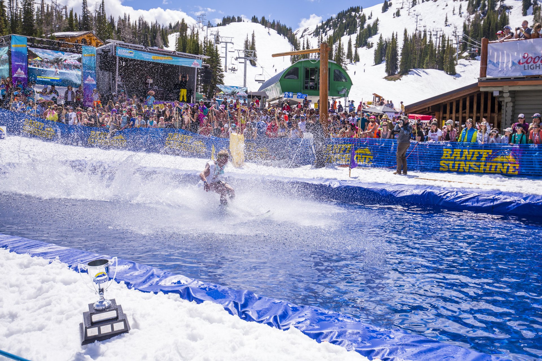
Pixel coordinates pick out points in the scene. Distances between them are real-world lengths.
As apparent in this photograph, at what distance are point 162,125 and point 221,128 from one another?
2812mm

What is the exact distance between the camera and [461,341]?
391 cm

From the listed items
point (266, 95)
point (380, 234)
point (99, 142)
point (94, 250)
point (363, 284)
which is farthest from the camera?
point (266, 95)

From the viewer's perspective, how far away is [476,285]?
5309 mm

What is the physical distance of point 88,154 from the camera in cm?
1659

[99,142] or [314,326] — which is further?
[99,142]

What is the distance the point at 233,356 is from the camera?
3.02 metres

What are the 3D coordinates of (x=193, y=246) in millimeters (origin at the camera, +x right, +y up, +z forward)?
(-1287, -1094, 6805)

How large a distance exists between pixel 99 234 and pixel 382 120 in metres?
11.4

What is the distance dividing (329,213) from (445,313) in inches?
205

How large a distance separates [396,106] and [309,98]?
34808 mm

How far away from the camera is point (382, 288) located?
17.0 feet

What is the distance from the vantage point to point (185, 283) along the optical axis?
174 inches

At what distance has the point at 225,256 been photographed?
20.6 feet

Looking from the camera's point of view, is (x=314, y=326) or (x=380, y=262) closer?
(x=314, y=326)

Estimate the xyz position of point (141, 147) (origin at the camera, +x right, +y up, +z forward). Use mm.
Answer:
(-5497, 1400, 17375)

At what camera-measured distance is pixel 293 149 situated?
15156 millimetres

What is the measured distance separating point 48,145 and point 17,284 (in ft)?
50.9

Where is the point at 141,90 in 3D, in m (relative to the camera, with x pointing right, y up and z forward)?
(-9.74, 6.79, 30.66)

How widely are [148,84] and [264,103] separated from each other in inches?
589

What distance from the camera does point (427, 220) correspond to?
29.8 ft

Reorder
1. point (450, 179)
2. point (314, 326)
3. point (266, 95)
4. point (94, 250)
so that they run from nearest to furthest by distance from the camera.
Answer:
point (314, 326) < point (94, 250) < point (450, 179) < point (266, 95)
